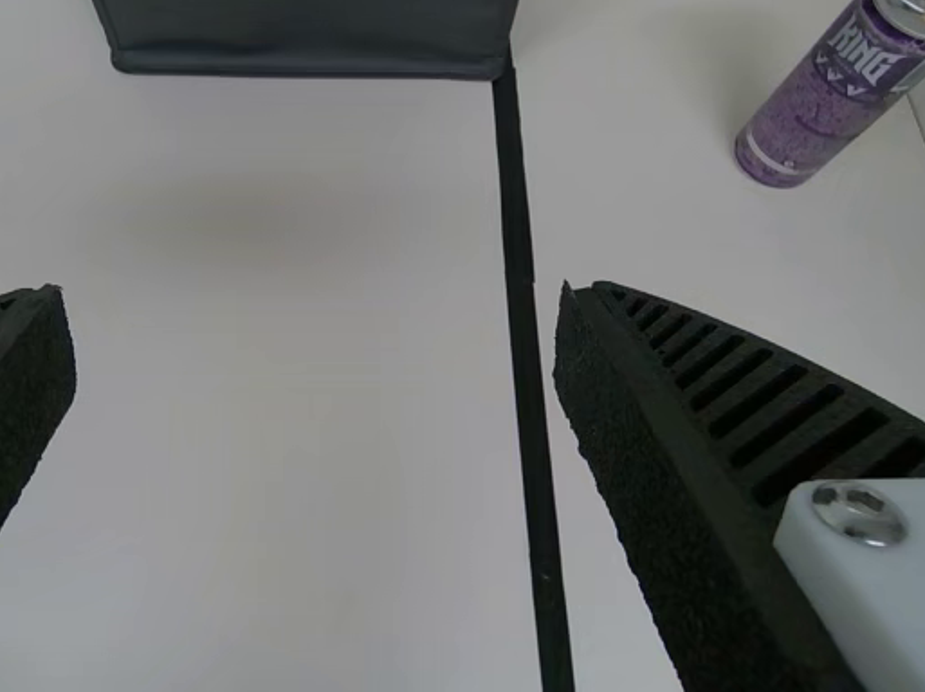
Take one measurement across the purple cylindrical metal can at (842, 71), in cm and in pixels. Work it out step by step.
True size: about 5.4 cm
Edges: (816, 46), (883, 112)
Apparent size = sqrt((883 - 816)^2 + (112 - 46)^2) = 94 px
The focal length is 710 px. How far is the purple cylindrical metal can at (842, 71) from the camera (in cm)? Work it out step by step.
Distance = focal length * true size / apparent size = 710 * 5.4 / 94 = 40.8 cm
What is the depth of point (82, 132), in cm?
51.4
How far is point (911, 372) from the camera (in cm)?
44.8
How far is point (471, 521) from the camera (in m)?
0.406
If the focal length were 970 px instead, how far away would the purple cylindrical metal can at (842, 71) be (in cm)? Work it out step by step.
Distance = focal length * true size / apparent size = 970 * 5.4 / 94 = 55.7 cm
